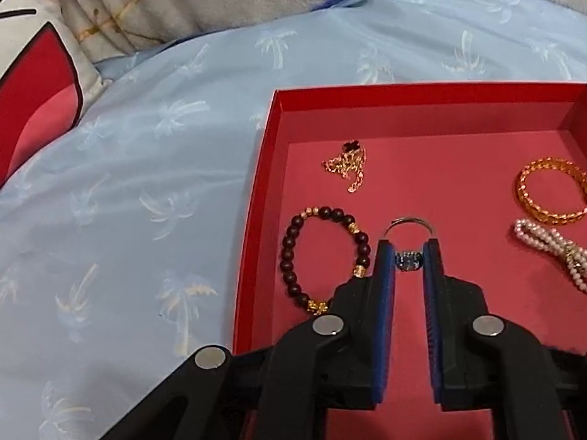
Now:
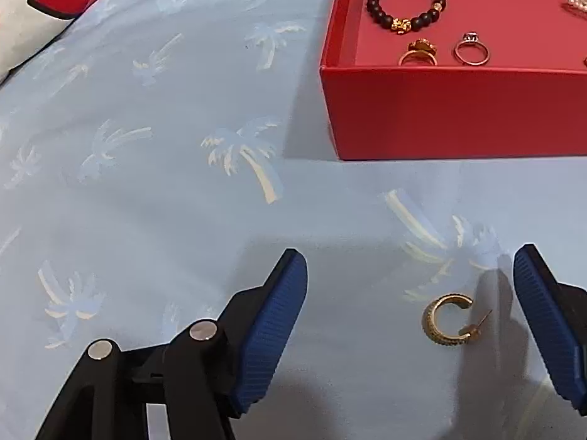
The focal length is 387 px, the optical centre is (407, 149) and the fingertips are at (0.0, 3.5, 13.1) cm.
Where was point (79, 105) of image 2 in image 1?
[16, 335]
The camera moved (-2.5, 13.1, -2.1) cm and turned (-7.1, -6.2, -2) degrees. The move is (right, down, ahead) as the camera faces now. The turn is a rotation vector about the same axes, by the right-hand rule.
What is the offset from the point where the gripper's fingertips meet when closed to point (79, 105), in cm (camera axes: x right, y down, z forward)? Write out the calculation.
Match in image 1: (16, 335)
Lens distortion: too large to triangulate
Estimated depth ≈ 19.0 cm
Right of the camera ≈ -22.2 cm
Down from the camera ≈ -3.0 cm
From the fingertips = (right, down, depth) − fingertips = (-22.2, -3.0, 19.0) − (0.0, 3.5, 13.1) = (-22.2, -6.5, 5.9) cm
Between the fingers? no
